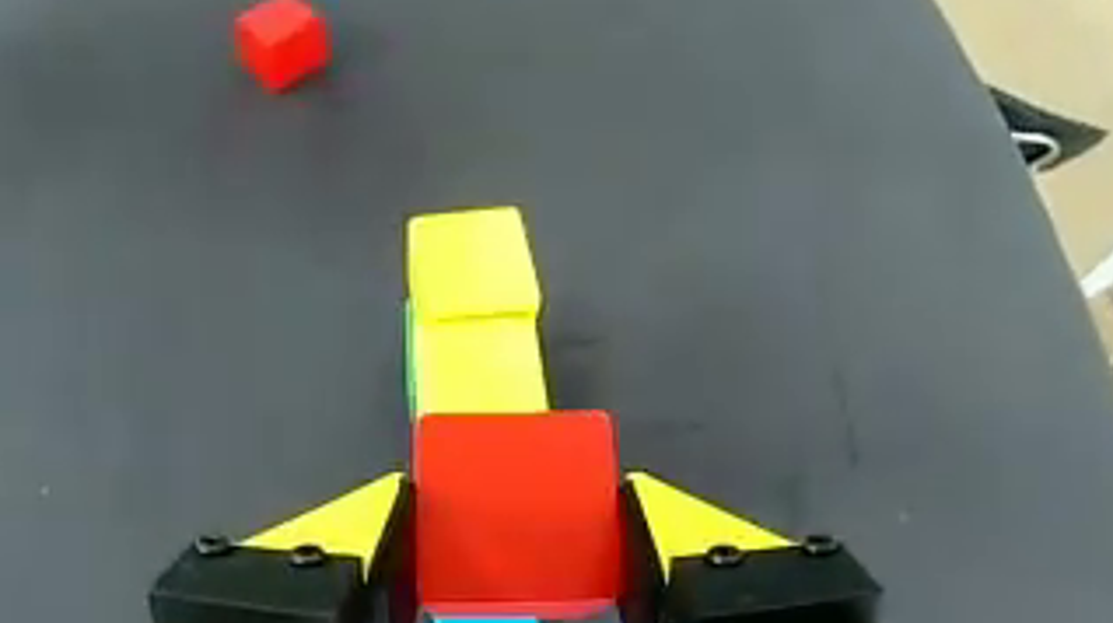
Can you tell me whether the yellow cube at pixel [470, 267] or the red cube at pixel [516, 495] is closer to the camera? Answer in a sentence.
From the camera's viewpoint, the closer of the yellow cube at pixel [470, 267] and the red cube at pixel [516, 495] is the red cube.
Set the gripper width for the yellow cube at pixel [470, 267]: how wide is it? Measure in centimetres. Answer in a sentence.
The width of the yellow cube at pixel [470, 267] is 3.2 cm.
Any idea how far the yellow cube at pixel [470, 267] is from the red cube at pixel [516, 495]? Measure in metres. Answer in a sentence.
The red cube at pixel [516, 495] lies at a distance from the yellow cube at pixel [470, 267] of about 0.082 m.
